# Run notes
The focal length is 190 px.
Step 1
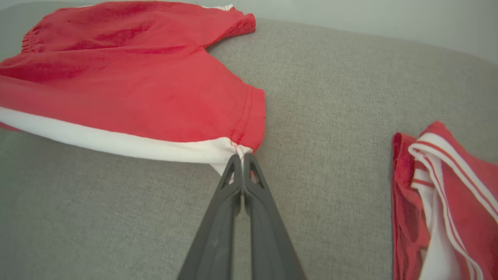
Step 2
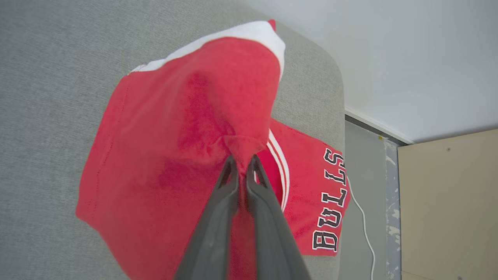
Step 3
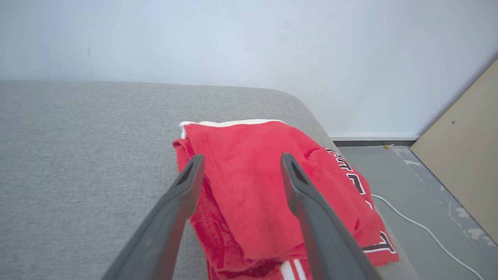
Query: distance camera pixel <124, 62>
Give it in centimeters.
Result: Roughly 45.9 centimeters from the viewpoint.
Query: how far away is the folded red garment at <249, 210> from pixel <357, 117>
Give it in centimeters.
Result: That's roughly 76.8 centimeters.
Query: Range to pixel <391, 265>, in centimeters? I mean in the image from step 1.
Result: That's 15.3 centimeters.
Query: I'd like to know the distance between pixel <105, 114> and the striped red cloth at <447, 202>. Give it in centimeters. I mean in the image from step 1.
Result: Estimated: 32.9 centimeters.
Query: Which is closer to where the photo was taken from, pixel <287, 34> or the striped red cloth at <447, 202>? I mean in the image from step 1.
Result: the striped red cloth at <447, 202>
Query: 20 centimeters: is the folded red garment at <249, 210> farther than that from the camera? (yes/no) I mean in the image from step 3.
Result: no
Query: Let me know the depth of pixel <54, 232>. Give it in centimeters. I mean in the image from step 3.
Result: It's roughly 15.9 centimeters from the lens.
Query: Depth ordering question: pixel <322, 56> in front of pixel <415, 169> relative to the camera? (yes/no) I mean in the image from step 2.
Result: yes
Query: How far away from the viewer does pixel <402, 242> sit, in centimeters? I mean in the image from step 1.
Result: I'd say 15.4 centimeters.
